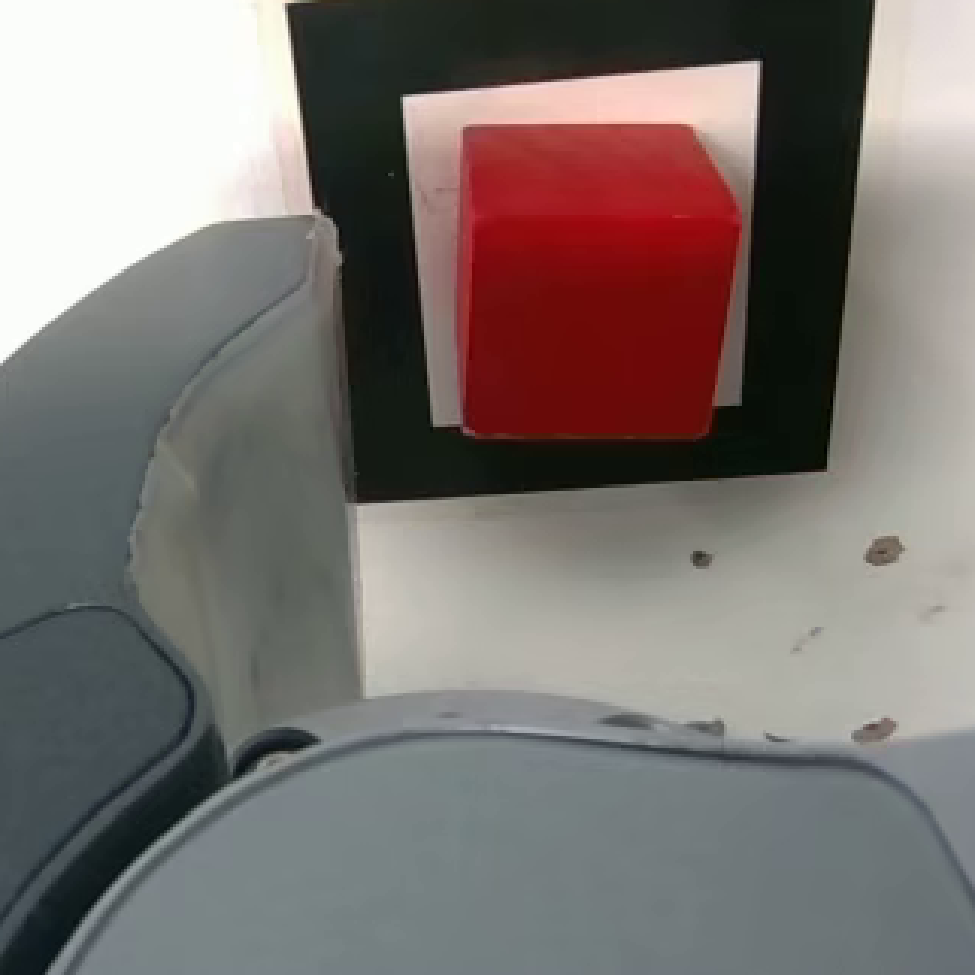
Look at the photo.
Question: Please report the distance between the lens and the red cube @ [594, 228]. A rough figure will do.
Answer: Somewhere near 17 centimeters.

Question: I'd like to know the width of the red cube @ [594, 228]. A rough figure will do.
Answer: Around 4 centimeters across.

